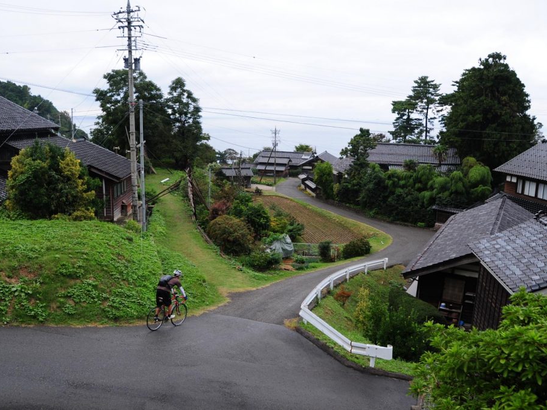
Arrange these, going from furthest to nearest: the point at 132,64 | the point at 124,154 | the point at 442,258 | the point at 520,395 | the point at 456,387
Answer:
1. the point at 124,154
2. the point at 132,64
3. the point at 442,258
4. the point at 456,387
5. the point at 520,395

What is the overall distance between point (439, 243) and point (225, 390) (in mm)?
13051

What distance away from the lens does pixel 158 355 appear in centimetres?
1034

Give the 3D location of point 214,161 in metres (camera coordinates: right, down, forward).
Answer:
(-7.27, -5.39, 53.56)

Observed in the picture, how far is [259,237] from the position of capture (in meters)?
29.2

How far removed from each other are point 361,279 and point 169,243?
34.2ft

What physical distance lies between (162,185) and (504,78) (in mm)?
33405

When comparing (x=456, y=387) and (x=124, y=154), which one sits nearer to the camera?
(x=456, y=387)

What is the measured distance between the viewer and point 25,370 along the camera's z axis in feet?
30.1

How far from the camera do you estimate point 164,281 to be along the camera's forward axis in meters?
12.0

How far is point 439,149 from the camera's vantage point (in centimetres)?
4398

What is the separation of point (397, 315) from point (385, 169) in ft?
128

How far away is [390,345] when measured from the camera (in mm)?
11596

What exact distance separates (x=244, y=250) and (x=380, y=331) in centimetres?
1406

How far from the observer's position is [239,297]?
53.8 feet

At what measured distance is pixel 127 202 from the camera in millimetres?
29977

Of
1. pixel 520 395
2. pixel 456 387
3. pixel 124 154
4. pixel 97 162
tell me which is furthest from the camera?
pixel 124 154

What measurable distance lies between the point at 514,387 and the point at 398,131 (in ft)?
220

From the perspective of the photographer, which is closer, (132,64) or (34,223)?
(34,223)

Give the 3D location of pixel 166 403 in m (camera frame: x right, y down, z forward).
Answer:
(-2.11, 3.91, 8.52)

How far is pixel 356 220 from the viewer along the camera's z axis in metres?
41.5

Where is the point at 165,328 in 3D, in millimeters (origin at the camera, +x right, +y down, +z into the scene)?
(-3017, 3456, 12052)
